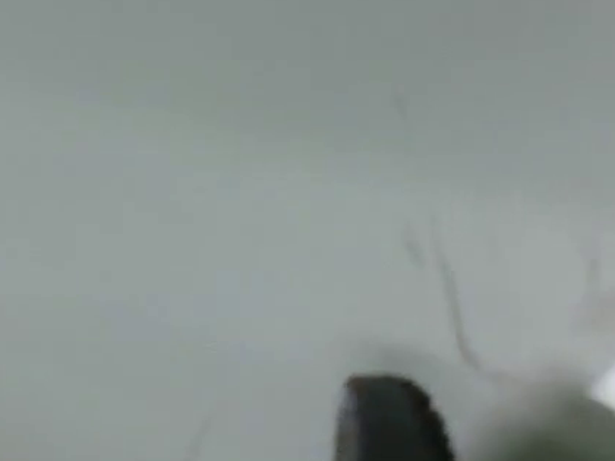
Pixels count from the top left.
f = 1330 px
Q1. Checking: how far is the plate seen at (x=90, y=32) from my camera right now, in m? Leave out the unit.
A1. 0.15

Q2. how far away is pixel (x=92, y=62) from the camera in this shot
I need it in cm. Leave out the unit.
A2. 15

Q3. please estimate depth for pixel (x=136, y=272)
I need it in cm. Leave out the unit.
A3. 15

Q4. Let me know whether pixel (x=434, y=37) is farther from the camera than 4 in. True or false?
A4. true

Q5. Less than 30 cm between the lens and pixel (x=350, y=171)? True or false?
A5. true

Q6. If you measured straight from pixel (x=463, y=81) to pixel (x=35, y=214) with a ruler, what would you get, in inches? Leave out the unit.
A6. 2

